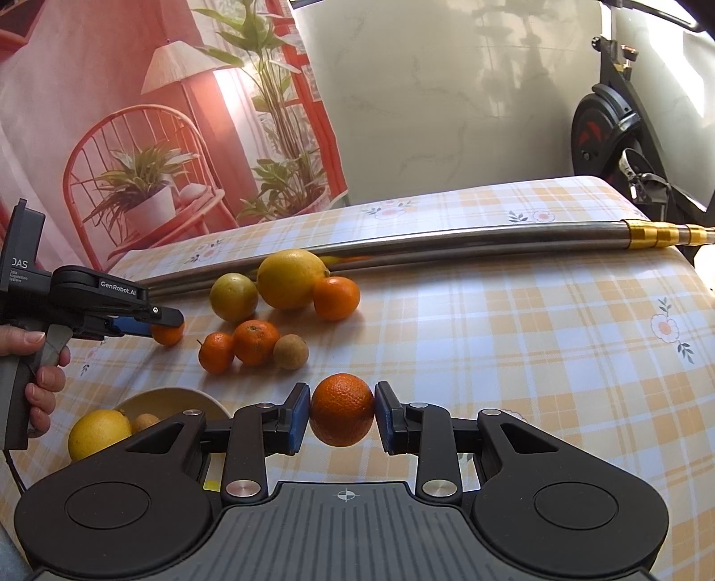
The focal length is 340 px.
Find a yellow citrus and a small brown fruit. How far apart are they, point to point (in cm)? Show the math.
Yellow citrus: pixel (99, 434), depth ≈ 18.3 cm
Small brown fruit: pixel (291, 352), depth ≈ 24.1 cm
Gap in the image plane ≈ 15.1 cm
Depth gap = 24.1 − 18.3 = 5.8 cm
Straight-line distance = √(gap in the image plane² + depth gap²) = √(15.1² + 5.8²) = 16.2 cm
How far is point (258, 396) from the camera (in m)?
0.241
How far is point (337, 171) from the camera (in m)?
1.164
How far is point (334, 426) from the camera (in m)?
0.121
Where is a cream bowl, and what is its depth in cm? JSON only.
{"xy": [174, 400], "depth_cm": 22.8}
